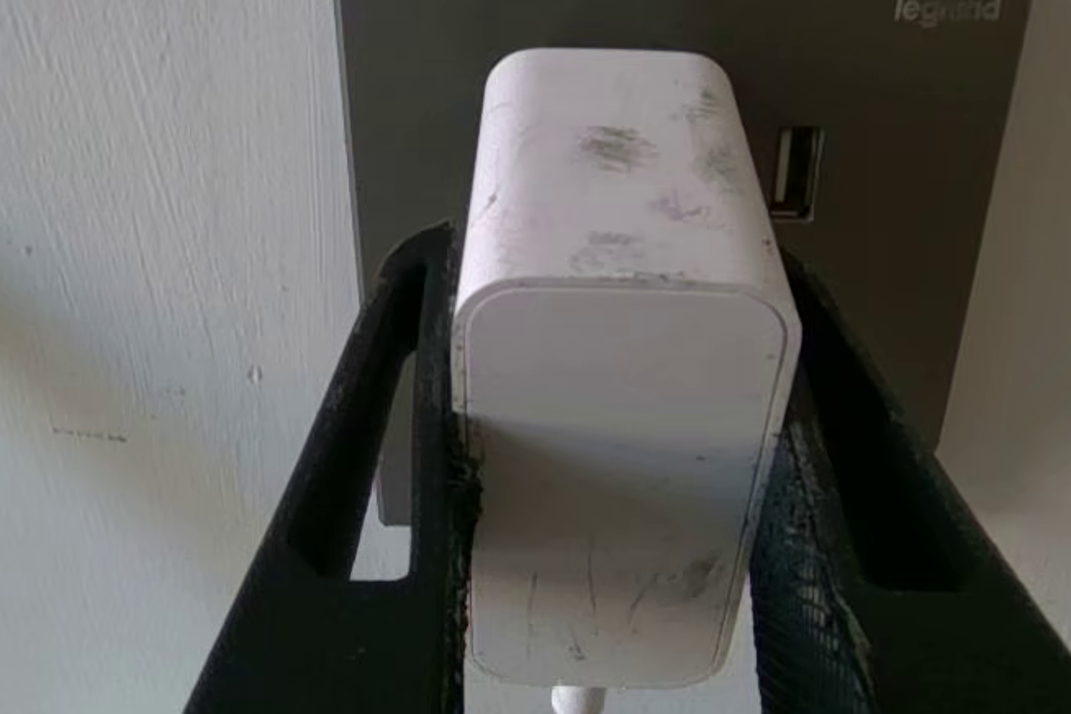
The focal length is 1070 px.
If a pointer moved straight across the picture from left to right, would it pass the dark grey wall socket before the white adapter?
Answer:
No
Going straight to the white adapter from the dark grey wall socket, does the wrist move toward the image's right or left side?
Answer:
Left
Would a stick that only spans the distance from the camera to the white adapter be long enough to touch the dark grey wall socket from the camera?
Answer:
No
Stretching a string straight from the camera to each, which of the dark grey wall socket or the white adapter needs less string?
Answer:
The white adapter
